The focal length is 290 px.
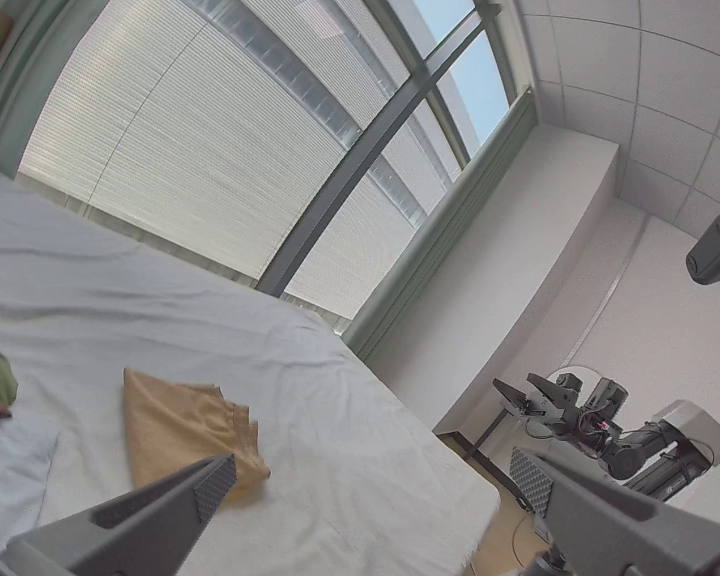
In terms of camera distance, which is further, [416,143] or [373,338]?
[373,338]

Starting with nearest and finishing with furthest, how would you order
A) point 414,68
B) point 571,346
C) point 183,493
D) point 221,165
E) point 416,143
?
point 183,493, point 221,165, point 414,68, point 416,143, point 571,346

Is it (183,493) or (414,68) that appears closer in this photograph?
(183,493)

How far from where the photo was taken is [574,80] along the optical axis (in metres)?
1.69

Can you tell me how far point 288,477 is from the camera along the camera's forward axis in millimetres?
505

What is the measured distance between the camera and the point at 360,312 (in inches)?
83.15

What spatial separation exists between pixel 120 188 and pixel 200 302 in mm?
638

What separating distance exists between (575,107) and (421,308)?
221.1 cm

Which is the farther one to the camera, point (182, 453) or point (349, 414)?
point (349, 414)

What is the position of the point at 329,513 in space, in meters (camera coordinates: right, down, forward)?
(-0.062, 0.434, 0.472)

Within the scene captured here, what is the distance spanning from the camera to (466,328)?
2.10 m

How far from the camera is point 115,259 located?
779mm

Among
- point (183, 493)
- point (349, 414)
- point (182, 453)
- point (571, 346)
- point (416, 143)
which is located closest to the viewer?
point (183, 493)

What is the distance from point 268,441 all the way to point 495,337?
6.059 feet

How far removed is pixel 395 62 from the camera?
1528mm

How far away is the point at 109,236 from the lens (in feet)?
2.87

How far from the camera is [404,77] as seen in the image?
5.308ft

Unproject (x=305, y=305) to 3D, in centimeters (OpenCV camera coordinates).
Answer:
(-35.0, 11.0, 187.1)

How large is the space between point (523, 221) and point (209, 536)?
2.56 meters

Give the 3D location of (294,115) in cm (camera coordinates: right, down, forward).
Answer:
(-32.7, -86.6, 134.9)

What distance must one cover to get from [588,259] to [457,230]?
141.4 cm

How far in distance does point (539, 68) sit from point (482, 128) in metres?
0.71

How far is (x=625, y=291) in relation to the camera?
2098mm
